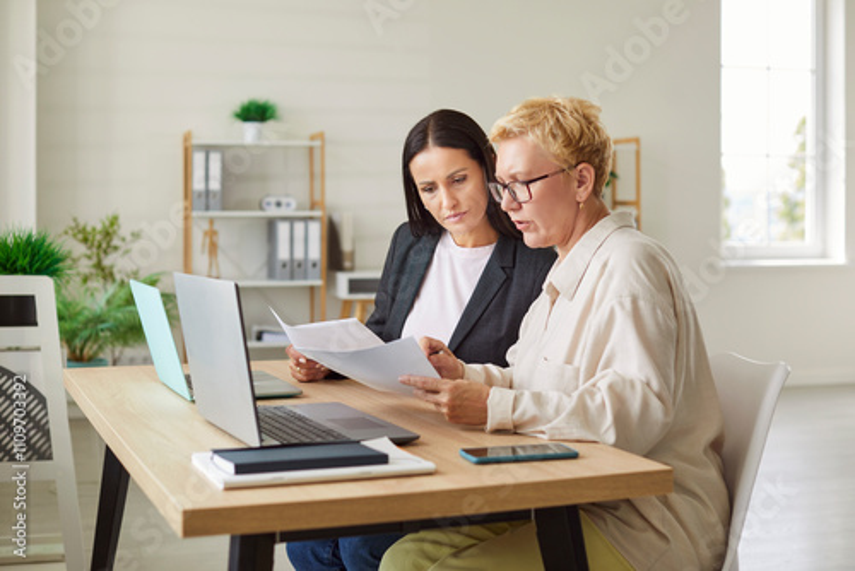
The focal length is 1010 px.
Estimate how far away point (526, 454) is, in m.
1.316
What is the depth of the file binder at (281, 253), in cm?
531.2
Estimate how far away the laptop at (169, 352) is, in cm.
190.5
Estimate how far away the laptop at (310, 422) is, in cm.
143.7
